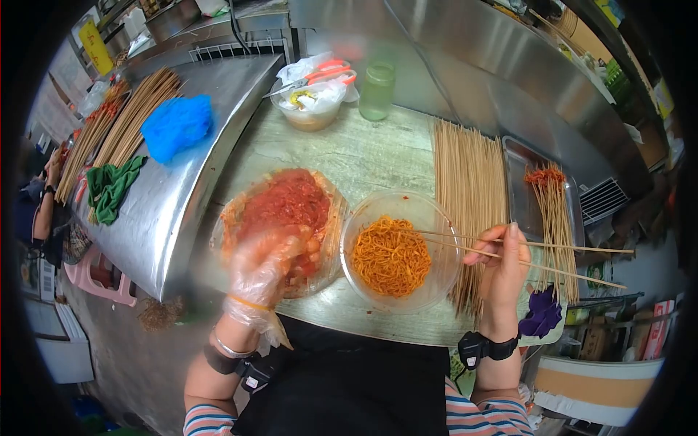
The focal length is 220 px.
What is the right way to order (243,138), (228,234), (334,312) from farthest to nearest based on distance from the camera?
(243,138)
(334,312)
(228,234)

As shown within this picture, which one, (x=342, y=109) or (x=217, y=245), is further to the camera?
(x=342, y=109)

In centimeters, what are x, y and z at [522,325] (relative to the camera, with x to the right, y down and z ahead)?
(39.4, 24.4, 36.3)

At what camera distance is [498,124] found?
1.634 ft

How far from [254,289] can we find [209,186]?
0.261 metres

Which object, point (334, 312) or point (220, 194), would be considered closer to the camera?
point (334, 312)

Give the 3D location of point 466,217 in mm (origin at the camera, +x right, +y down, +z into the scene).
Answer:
(235, -6, 423)

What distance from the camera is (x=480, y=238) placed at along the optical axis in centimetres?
24.4

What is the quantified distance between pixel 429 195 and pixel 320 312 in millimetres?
317

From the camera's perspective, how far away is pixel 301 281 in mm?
323

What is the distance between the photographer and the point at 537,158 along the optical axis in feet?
1.605

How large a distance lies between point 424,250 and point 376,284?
0.322 ft

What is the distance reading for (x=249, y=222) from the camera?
13.70 inches

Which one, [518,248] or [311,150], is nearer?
[518,248]

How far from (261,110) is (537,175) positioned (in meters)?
0.785

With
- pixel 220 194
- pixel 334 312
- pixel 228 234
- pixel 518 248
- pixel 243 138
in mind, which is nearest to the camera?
pixel 518 248

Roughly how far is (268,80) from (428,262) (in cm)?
51.2

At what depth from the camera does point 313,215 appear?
35.2cm

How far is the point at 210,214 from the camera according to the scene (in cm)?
40.5

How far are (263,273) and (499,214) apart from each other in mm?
485

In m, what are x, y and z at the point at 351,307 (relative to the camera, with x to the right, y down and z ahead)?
(-0.004, 0.154, 0.375)

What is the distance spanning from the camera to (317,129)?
46.8 cm

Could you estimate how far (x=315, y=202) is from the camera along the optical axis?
1.165 feet
